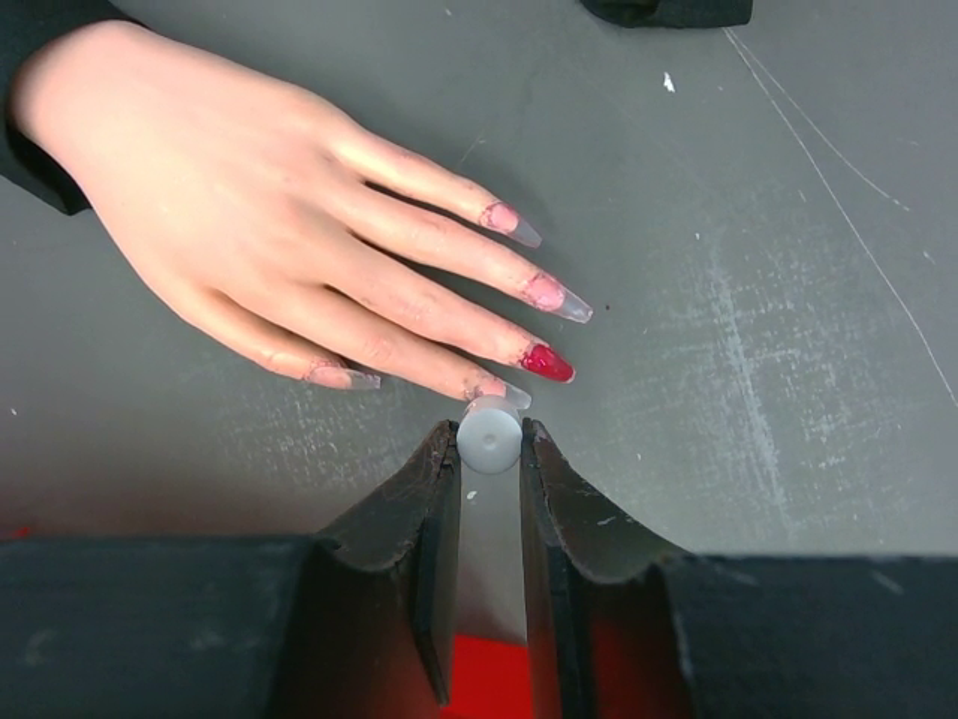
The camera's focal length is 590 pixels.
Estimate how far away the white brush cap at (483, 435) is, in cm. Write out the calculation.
True span ≈ 1.3 cm
Endpoints: (458, 435), (521, 435)
Apparent span = 521 - 458 = 63 px
Depth = focal length * true span / apparent span = 590 * 1.3 / 63 = 12.2 cm
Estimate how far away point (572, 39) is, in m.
0.195
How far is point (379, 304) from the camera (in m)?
0.182
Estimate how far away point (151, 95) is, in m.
0.169
